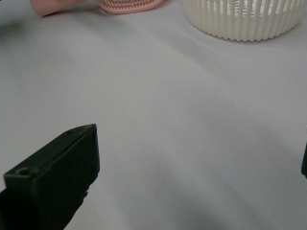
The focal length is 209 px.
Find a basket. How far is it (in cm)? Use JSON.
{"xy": [244, 16], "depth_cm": 20.5}
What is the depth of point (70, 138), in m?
0.076
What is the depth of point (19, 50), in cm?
29.4
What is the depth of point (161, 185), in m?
0.145
